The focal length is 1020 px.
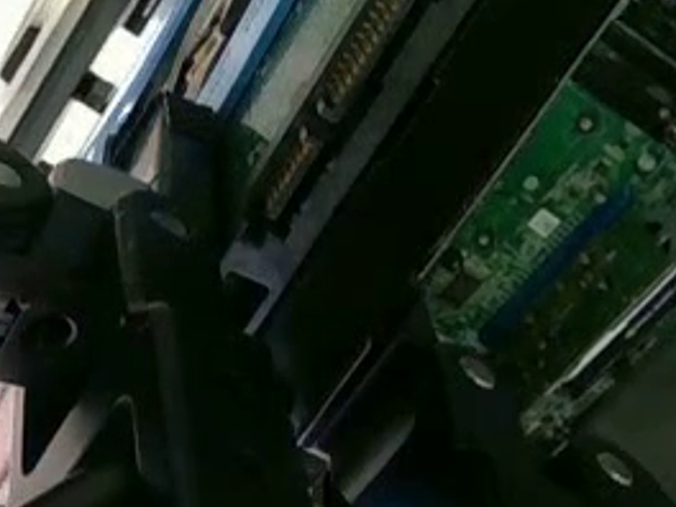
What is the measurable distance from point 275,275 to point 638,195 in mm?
415

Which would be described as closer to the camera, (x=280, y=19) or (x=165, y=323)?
(x=165, y=323)

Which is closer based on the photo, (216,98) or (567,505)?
(567,505)

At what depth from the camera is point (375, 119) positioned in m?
0.125

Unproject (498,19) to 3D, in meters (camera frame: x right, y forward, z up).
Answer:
(0.018, 0.118, 0.026)

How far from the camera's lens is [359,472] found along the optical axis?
5.00 inches

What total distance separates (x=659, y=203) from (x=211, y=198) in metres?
0.424

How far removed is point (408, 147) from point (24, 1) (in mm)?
387

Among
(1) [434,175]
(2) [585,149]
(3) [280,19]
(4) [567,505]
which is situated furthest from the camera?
(2) [585,149]

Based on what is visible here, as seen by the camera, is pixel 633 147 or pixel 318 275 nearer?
pixel 318 275

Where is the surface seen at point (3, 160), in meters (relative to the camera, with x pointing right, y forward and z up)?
(-0.037, 0.110, 0.010)

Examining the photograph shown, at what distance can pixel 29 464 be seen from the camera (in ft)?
0.337

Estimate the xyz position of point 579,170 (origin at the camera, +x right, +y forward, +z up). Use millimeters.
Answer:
(116, 514, 40)

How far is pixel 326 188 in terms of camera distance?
0.128 meters

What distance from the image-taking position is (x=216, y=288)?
10.7 centimetres

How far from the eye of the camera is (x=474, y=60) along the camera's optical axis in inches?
4.72

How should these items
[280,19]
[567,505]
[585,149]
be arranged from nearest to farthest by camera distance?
[567,505] < [280,19] < [585,149]

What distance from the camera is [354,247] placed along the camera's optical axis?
129 millimetres

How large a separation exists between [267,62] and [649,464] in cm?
41.9

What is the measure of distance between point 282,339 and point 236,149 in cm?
3.2

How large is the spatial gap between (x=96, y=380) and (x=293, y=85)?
0.056 meters

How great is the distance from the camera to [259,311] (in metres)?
0.131

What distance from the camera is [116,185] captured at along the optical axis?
0.411ft
